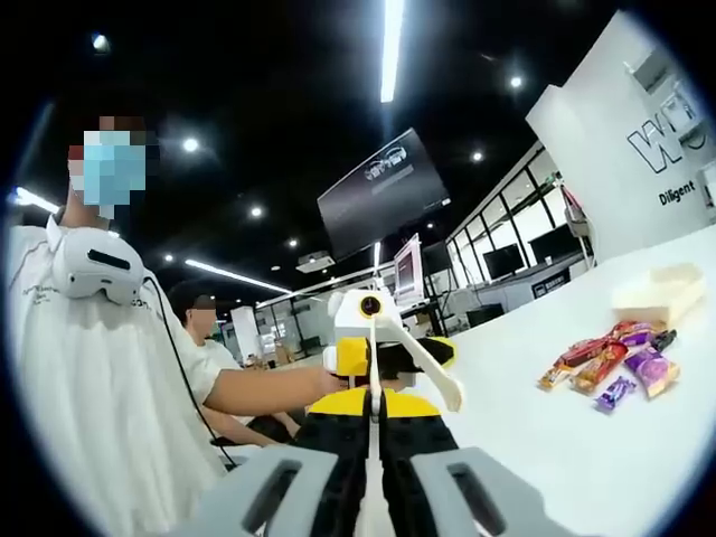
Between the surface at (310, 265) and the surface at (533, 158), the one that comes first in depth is the surface at (533, 158).
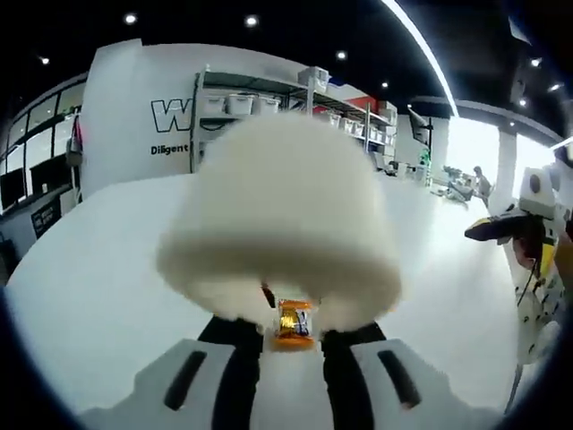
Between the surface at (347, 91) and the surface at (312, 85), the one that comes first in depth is the surface at (312, 85).
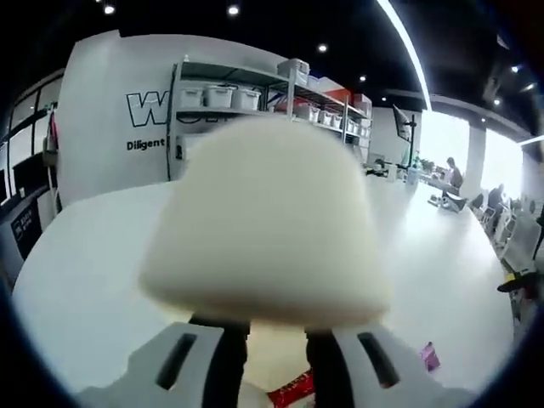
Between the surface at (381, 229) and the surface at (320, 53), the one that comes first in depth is the surface at (381, 229).
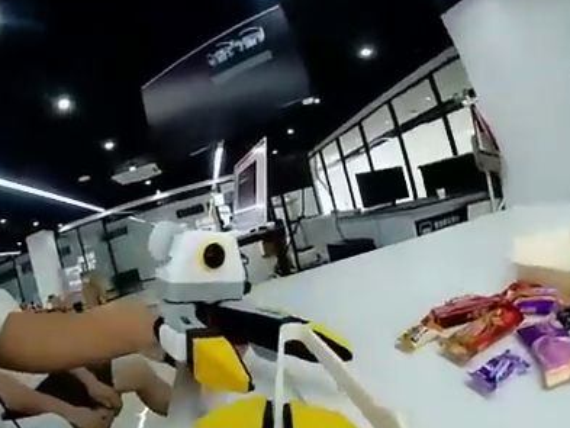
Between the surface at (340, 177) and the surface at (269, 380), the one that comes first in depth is the surface at (269, 380).
